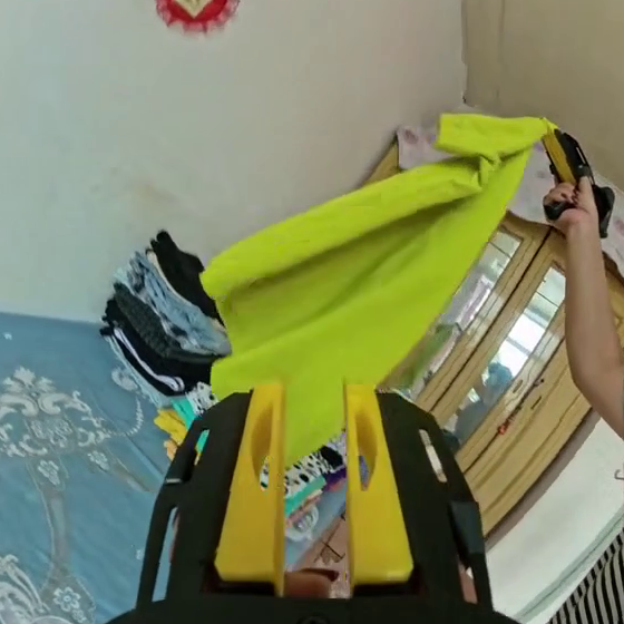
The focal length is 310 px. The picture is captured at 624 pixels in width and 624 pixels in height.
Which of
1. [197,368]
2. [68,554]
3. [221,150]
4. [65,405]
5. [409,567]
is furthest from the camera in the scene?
[221,150]

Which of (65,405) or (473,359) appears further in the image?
(473,359)

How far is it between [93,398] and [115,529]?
1.241ft

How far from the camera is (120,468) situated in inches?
19.82

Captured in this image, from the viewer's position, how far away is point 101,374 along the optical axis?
751 mm

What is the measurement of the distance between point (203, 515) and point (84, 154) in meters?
1.010

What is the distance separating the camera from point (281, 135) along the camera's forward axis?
1.242 metres

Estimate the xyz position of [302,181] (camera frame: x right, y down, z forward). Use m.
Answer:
(-0.045, -0.642, 1.505)

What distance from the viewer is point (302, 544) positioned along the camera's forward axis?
628mm

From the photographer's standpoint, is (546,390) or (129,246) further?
(546,390)

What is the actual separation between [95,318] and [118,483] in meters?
0.702

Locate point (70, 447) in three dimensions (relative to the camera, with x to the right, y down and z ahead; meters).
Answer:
(-0.474, 0.230, 0.462)

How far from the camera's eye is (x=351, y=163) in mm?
1712

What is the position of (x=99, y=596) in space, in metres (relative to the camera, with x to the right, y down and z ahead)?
(-0.302, 0.362, 0.245)

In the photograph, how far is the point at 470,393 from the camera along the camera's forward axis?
5.106 feet

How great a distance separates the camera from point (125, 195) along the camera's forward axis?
872 millimetres

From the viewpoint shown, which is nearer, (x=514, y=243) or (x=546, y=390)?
(x=546, y=390)

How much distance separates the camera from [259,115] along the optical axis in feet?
3.623

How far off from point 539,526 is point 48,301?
2.439 metres

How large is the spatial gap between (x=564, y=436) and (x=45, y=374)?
2.286 metres

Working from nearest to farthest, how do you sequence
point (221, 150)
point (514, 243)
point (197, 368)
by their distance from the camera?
point (197, 368) < point (221, 150) < point (514, 243)

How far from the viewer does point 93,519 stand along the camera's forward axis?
0.358 meters

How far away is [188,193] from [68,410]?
2.684 feet
